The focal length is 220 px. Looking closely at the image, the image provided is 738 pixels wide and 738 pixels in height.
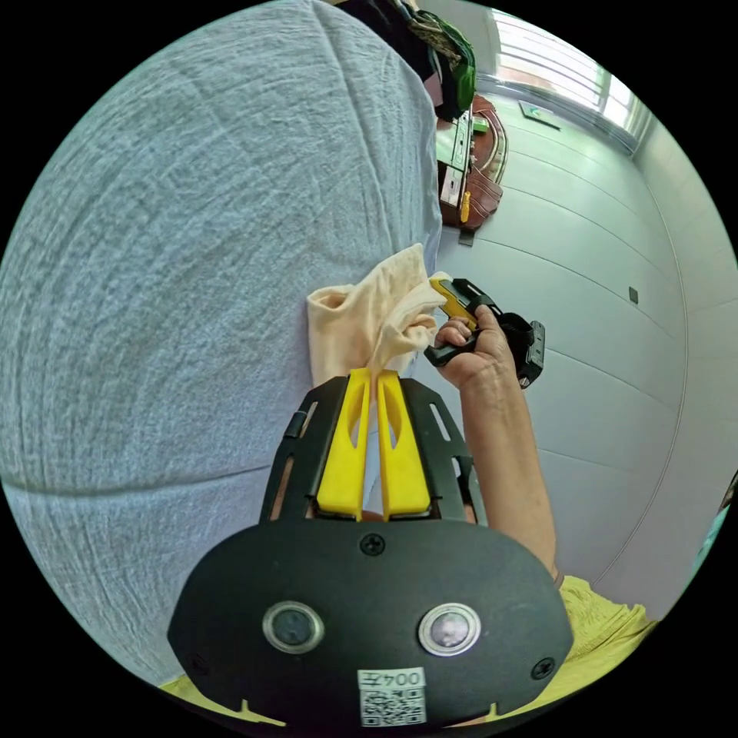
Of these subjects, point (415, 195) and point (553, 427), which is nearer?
point (415, 195)

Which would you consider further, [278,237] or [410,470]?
[278,237]

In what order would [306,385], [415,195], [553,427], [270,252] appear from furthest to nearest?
[553,427], [415,195], [306,385], [270,252]

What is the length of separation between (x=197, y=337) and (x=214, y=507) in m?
0.10

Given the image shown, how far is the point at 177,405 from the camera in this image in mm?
69

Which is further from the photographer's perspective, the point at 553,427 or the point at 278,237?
the point at 553,427

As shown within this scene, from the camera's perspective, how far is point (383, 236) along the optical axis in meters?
0.23

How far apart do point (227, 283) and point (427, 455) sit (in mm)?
110

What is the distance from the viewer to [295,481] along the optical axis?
0.07 meters

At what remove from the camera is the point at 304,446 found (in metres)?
0.08

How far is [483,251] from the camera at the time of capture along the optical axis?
3.569ft

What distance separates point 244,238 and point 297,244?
0.04 meters

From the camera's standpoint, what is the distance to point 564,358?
0.97 metres

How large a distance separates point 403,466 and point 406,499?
0.040 ft

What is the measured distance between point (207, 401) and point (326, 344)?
9.8 cm

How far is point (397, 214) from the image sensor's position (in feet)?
0.82

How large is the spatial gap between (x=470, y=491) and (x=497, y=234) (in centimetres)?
153.9

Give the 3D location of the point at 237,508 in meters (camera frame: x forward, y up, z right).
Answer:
(0.113, -0.091, -0.092)

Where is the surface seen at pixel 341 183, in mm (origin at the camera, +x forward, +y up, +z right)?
(124, 144, -23)

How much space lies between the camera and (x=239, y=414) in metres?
0.11

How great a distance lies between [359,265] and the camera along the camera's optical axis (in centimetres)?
19.9

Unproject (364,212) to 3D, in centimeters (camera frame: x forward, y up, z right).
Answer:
(17.1, 15.3, -0.8)

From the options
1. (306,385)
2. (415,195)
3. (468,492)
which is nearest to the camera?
(468,492)
